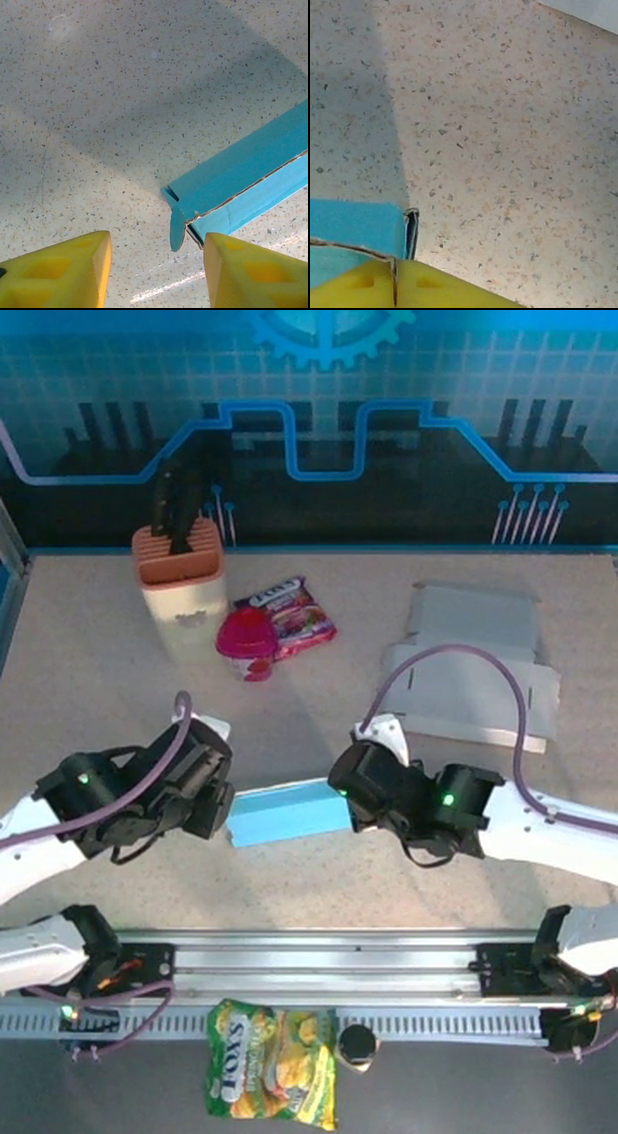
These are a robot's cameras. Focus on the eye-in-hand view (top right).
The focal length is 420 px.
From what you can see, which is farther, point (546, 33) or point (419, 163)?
point (546, 33)

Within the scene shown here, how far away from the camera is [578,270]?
23.3 centimetres

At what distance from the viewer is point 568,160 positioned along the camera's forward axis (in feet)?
0.80

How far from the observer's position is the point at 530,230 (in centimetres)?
23.4

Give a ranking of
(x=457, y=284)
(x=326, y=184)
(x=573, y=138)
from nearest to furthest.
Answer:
(x=457, y=284) < (x=326, y=184) < (x=573, y=138)

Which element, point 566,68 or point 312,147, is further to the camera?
point 566,68

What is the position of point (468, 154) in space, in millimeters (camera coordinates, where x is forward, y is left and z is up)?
(237, -2, 0)

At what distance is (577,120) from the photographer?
0.814 feet

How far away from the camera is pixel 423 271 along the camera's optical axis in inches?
3.36

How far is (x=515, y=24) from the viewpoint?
0.25 m

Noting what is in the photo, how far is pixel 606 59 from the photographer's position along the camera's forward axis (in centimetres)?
25.7

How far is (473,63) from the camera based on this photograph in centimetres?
24.7

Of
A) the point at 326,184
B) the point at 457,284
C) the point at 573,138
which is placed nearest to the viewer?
the point at 457,284

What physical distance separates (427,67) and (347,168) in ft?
0.24

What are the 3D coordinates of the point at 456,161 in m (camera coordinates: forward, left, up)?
(0.235, 0.005, -0.004)

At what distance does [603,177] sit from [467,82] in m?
0.09

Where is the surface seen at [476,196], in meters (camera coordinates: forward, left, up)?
(0.234, -0.006, -0.022)

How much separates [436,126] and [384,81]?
0.04 metres

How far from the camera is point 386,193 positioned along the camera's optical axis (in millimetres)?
228

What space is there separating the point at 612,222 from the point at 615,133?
0.05m

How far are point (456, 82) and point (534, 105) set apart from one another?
0.149 ft

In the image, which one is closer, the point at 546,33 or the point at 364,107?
the point at 364,107

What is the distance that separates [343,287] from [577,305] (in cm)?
18.0
